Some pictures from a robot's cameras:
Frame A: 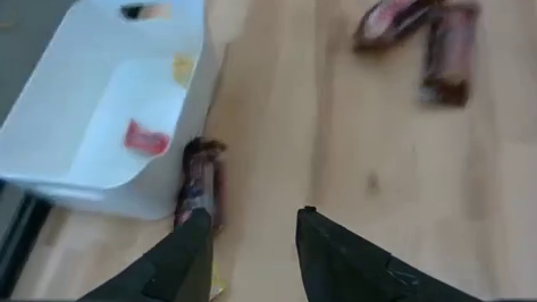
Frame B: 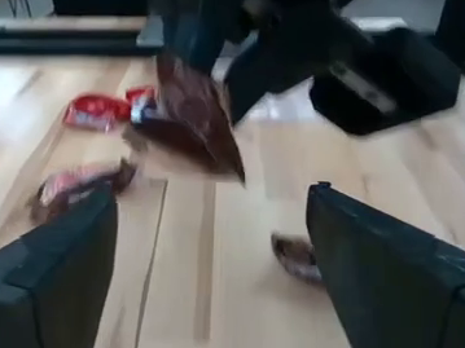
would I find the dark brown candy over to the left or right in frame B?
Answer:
Left
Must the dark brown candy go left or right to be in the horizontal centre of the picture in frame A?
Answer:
Left
